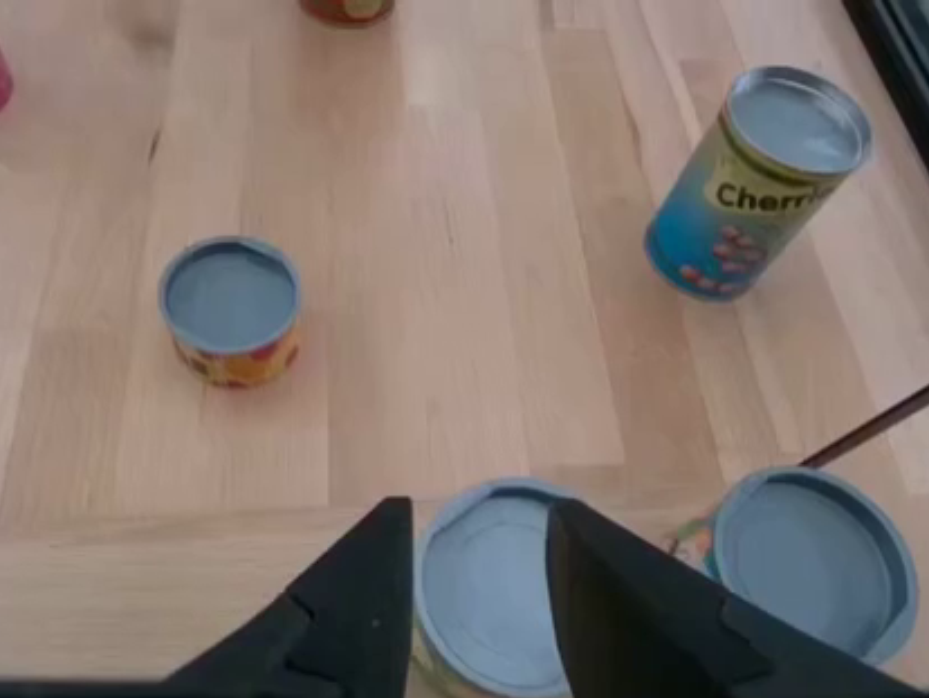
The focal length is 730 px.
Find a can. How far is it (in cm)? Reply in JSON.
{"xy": [784, 144], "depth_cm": 32.0}
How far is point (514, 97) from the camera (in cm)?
45.4
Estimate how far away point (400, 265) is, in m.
0.386
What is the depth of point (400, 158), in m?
0.422
